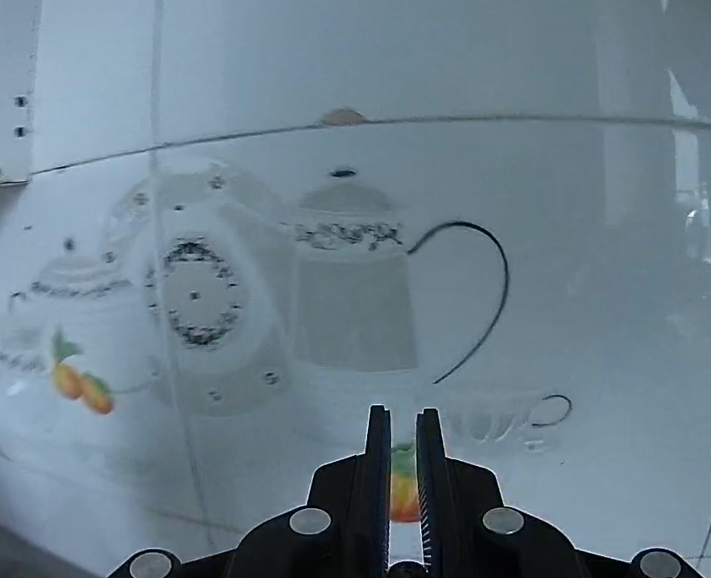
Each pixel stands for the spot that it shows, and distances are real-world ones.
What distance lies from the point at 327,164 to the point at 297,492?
0.630ft

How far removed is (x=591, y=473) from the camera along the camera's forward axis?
0.241m

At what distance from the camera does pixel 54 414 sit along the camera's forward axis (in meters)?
0.350

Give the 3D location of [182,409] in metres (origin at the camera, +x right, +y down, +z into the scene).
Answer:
(-0.111, 0.075, 0.306)

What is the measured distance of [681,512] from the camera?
22.9cm

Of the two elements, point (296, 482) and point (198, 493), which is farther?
point (198, 493)

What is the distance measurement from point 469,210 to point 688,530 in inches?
8.97

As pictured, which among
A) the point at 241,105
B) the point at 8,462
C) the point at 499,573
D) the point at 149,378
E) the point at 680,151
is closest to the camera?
the point at 499,573

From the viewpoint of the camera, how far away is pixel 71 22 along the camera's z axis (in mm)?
280

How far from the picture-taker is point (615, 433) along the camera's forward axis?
234 millimetres

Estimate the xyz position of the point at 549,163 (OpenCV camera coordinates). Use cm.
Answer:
(8.9, -5.9, 22.0)

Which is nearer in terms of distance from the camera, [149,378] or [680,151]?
[680,151]

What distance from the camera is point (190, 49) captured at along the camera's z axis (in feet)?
0.850

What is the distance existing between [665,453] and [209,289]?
0.881 feet

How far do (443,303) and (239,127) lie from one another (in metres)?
0.141

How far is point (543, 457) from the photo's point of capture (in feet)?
0.810

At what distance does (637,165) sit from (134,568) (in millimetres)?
240

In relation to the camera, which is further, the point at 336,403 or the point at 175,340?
the point at 175,340

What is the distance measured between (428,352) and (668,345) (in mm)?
123

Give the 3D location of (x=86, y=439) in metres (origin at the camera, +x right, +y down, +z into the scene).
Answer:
(-0.208, 0.114, 0.343)

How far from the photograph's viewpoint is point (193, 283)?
0.285 metres

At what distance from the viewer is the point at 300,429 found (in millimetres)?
284

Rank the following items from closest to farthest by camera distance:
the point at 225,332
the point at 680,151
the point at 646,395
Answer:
the point at 680,151
the point at 646,395
the point at 225,332
